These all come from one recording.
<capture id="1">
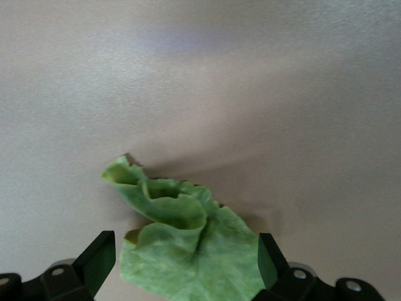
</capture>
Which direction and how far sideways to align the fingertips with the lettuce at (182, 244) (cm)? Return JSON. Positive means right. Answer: {"right_cm": -0.2}
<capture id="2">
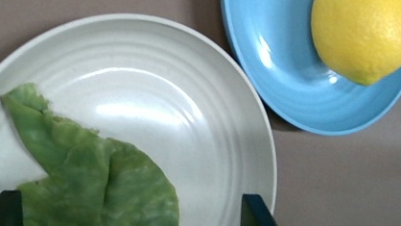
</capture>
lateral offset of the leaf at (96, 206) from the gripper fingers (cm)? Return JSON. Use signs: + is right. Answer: {"right_cm": -2.2}
